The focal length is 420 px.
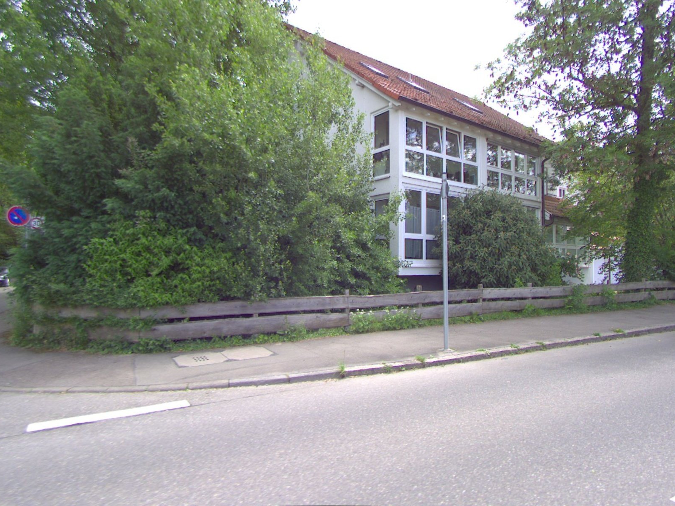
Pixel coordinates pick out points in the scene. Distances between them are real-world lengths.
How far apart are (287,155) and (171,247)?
2904mm

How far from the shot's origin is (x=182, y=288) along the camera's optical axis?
7367 millimetres

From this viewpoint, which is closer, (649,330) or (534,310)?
(649,330)

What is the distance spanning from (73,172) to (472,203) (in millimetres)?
10764

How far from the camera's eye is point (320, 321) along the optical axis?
8527mm

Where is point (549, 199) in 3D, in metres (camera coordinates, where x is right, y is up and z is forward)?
(10.46, 2.55, 20.66)

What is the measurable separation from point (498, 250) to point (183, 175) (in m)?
9.39

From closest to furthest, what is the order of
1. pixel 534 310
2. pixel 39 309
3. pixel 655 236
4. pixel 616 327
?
pixel 39 309 < pixel 616 327 < pixel 534 310 < pixel 655 236

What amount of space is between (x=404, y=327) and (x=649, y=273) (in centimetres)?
1313

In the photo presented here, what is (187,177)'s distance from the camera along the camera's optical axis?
766 centimetres

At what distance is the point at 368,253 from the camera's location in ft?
38.7

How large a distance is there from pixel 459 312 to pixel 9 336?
9.74m

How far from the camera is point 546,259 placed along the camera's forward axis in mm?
13194

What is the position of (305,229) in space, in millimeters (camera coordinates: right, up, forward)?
(-691, 495, 8958)

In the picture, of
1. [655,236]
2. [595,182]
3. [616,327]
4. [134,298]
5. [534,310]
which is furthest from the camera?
[595,182]

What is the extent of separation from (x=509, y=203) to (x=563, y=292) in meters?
4.26

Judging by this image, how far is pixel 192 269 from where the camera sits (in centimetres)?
742

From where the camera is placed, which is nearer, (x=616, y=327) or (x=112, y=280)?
(x=112, y=280)

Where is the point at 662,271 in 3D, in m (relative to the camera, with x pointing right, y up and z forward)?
(12.53, -0.70, 16.21)

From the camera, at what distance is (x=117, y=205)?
7.00 metres

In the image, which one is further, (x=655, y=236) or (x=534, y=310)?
(x=655, y=236)

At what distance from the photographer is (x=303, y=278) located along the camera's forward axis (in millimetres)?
8901

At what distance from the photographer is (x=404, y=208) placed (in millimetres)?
13623
